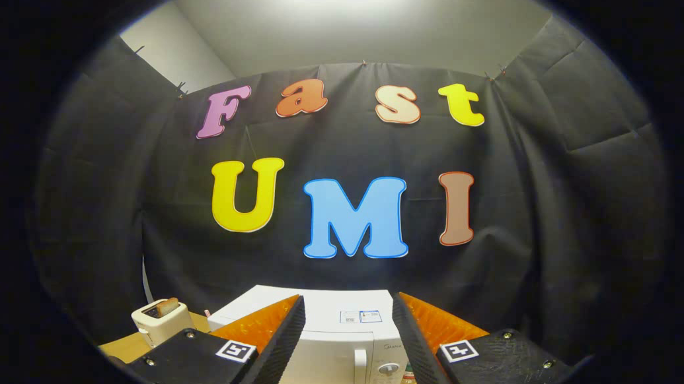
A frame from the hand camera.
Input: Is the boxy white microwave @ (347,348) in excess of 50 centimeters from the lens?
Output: No.
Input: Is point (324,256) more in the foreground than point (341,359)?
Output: No.
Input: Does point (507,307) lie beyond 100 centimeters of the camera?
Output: No.
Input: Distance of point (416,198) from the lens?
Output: 68.2 centimeters.
